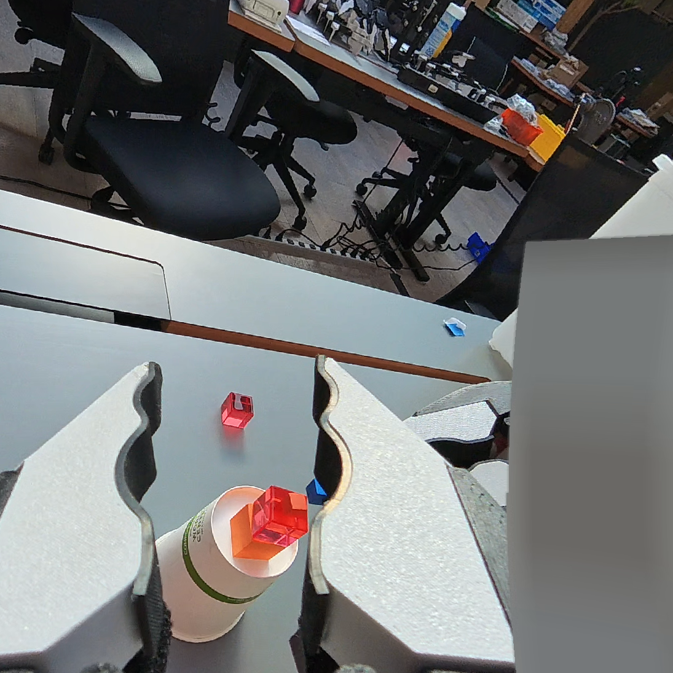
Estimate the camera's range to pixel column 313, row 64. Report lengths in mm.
1852 millimeters.

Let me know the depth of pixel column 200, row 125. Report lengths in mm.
1571 millimeters or so.

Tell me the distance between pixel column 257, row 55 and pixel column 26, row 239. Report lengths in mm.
About 1167 millimeters, straight-line.

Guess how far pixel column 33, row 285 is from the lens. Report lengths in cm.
The depth is 45.7 centimeters.

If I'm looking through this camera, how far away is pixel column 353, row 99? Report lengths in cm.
198.6 centimeters.

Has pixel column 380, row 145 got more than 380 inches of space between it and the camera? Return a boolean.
false

